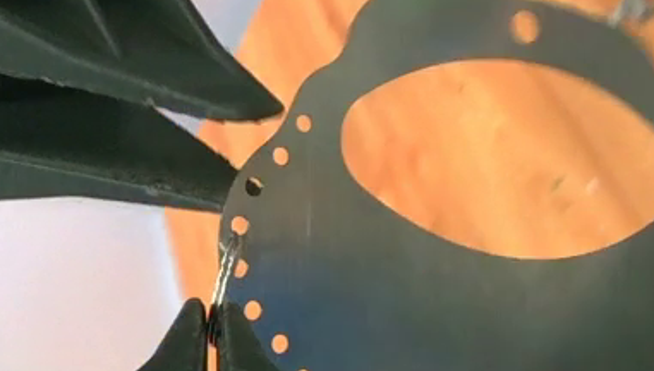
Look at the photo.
distance camera to pixel (189, 90)	15.0 cm
depth of pixel (256, 205)	15.8 cm
depth at pixel (550, 110)	50.4 cm
measured depth of pixel (103, 59)	15.1 cm
